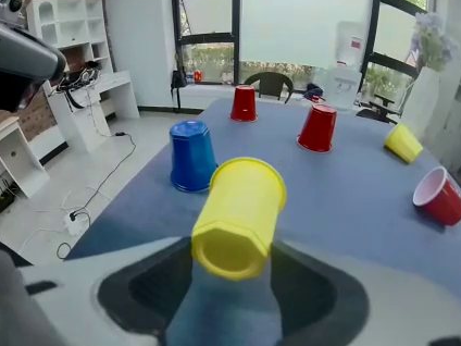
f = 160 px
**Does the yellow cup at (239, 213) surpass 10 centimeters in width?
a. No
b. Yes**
a.

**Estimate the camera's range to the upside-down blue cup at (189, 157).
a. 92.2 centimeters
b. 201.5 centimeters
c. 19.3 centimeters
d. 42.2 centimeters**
c.

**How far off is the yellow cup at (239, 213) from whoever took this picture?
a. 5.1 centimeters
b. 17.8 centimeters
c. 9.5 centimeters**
c.

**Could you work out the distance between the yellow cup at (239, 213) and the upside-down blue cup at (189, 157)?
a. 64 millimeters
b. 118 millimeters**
b.

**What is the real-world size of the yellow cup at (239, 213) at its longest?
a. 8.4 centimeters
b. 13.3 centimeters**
a.

